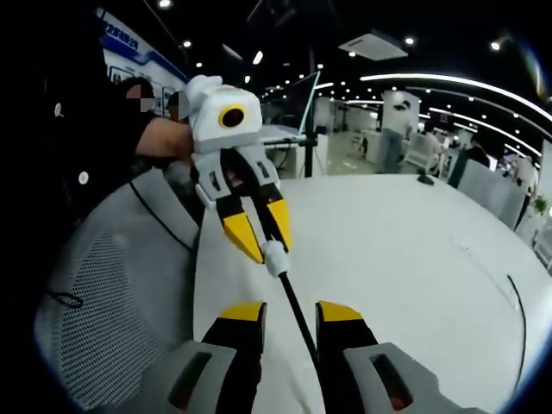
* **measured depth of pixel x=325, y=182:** 24.6 inches.
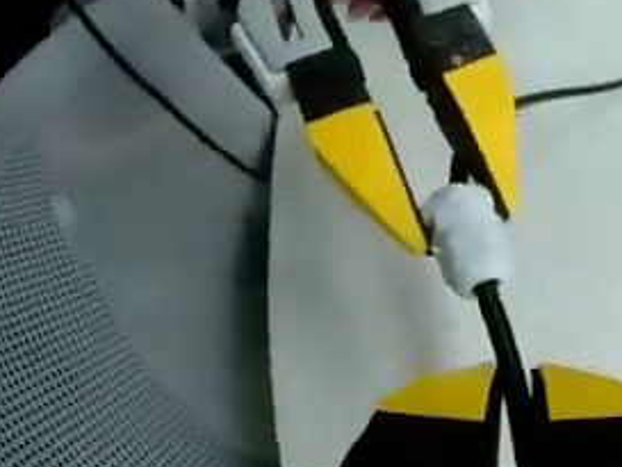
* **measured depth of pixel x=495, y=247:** 4.9 inches.
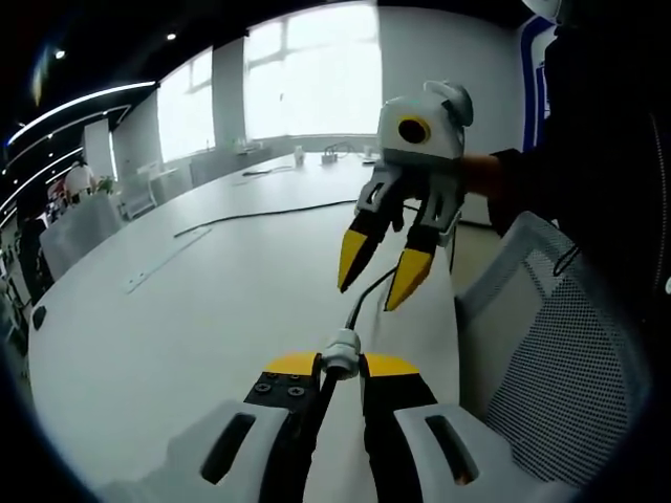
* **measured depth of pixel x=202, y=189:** 40.1 inches.
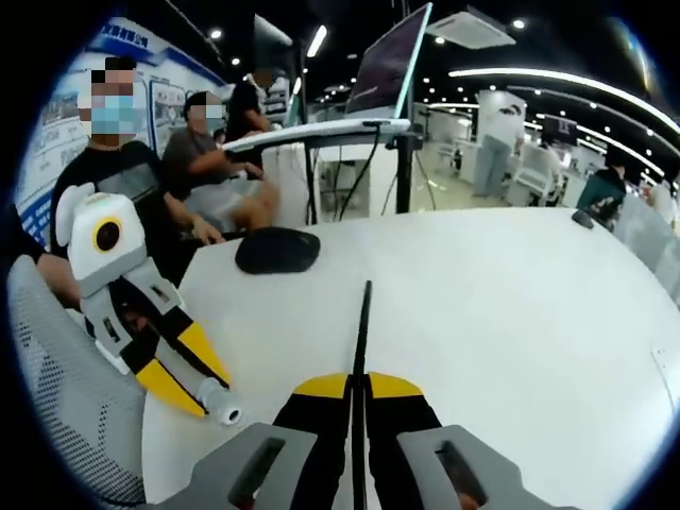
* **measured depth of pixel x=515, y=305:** 7.4 inches.
